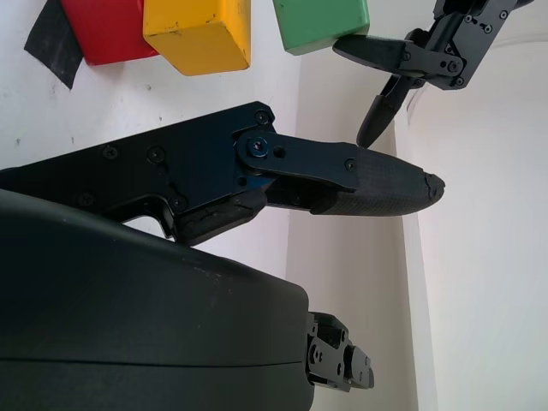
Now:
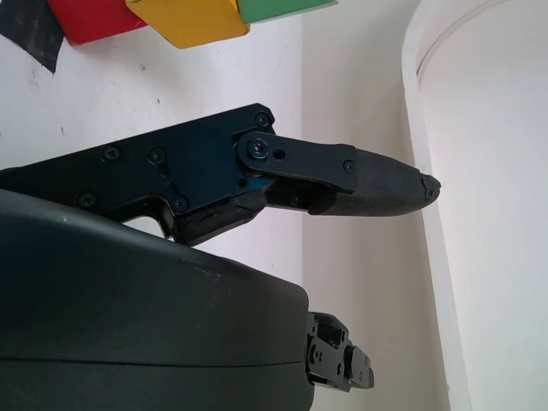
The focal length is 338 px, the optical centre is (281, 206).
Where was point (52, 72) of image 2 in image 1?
[69, 88]
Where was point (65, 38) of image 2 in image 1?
[84, 59]
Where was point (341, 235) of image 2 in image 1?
[325, 258]
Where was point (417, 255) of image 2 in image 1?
[398, 283]
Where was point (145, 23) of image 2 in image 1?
[158, 53]
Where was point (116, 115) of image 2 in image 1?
[121, 129]
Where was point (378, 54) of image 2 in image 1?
[372, 88]
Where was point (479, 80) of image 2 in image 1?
[465, 120]
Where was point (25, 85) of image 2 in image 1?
[45, 98]
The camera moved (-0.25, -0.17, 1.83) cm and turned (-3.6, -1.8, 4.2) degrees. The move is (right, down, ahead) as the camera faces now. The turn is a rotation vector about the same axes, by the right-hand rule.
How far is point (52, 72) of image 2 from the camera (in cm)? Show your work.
In image 1: (69, 88)
Lens distortion: small
Without the rotation = (69, 88) rotated by (3.6, 1.8, -4.2) degrees = (70, 82)
Parallax in x = 70 − 52 = 18 px
Pixels from centre = 70 − 281 = -211 px
Depth = (focal length × move right − pixels from centre × move ahead) ÷ parallax = (338 × (-0.25) − (-211) × 1.83) ÷ 18 = (-84.5 − (-386.13)) ÷ 18 = 301.63 ÷ 18 = 16.8 cm
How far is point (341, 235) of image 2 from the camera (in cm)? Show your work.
In image 1: (325, 258)
Lens distortion: small
Without the rotation = (325, 258) rotated by (3.6, 1.8, -4.2) degrees = (338, 233)
Parallax in x = 338 − 341 = -3 px, too small to triangulate
Estimated depth ≈ 77.2 cm
